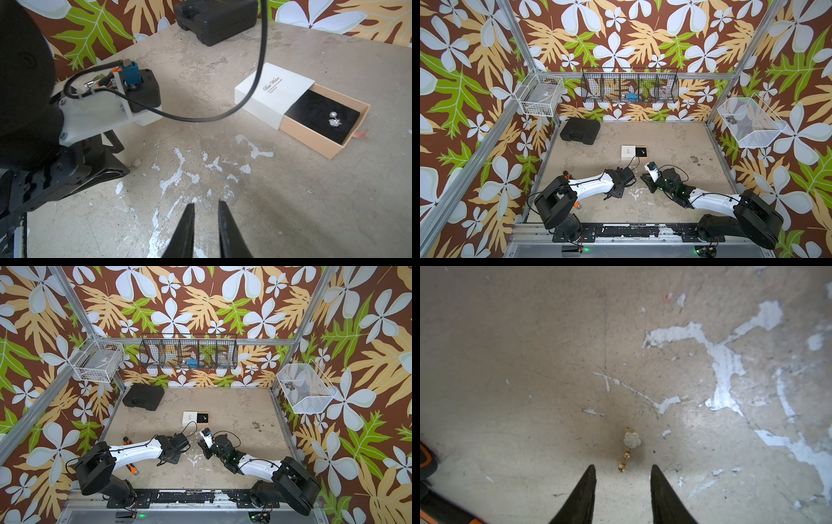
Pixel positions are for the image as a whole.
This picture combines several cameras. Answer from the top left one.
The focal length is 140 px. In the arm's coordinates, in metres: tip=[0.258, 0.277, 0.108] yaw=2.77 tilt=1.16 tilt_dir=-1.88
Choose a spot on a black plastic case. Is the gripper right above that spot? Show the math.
Black plastic case: pixel (213, 18)
Where the gripper would land: (217, 231)
Gap right in the picture: about 0.017 m, after correcting for the viewing angle (in raw pixels, the point is left of the landing spot)
Gap up in the picture: about 0.430 m
Picture right, in the arm's axes = (cos(yaw), sin(yaw)) = (cos(2.77), sin(2.77)) = (-0.932, 0.363)
Picture up, in the arm's axes = (-sin(yaw), cos(yaw)) = (-0.363, -0.932)
Move = gap right * picture right + gap up * picture up = 0.017 * (-0.932, 0.363) + 0.430 * (-0.363, -0.932) = (-0.172, -0.395) m
Target = tip + move = (0.258, 0.277) + (-0.172, -0.395) = (0.086, -0.118) m
Length of the move = sqrt((-0.172)^2 + (-0.395)^2) = 0.431 m
Lined up (within 0.02 m)? 0.431 >= 0.02, so no
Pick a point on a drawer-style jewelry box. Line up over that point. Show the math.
Drawer-style jewelry box: pixel (274, 94)
Where the gripper would land: (217, 231)
Gap right in the picture: about 0.100 m
Gap up in the picture: about 0.164 m
Picture right, in the arm's axes = (cos(yaw), sin(yaw)) = (cos(2.77), sin(2.77)) = (-0.932, 0.363)
Picture up, in the arm's axes = (-sin(yaw), cos(yaw)) = (-0.363, -0.932)
Move = gap right * picture right + gap up * picture up = 0.100 * (-0.932, 0.363) + 0.164 * (-0.363, -0.932) = (-0.153, -0.117) m
Target = tip + move = (0.258, 0.277) + (-0.153, -0.117) = (0.105, 0.160) m
Length of the move = sqrt((-0.153)^2 + (-0.117)^2) = 0.193 m
Lined up before the move (within 0.02 m)? 0.193 >= 0.02, so no
